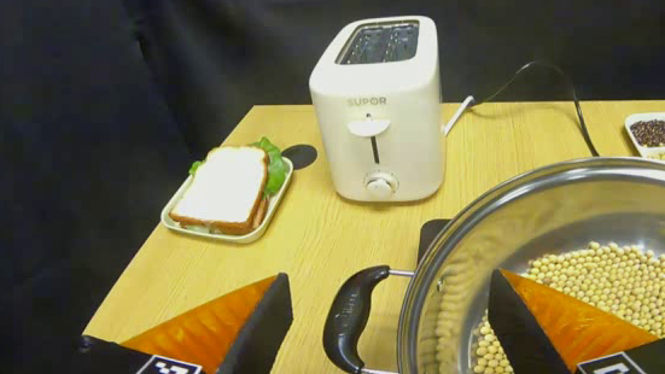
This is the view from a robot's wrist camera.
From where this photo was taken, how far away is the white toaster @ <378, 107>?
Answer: 33.2 centimetres
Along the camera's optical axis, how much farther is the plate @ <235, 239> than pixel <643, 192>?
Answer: 18.8 centimetres
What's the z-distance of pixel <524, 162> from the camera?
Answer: 43.1 centimetres
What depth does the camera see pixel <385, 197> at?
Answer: 40.9 centimetres
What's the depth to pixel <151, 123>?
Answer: 69.2 centimetres
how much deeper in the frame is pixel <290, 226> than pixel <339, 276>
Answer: 6.5 centimetres
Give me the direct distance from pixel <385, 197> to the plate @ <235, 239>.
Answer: 16.6 centimetres
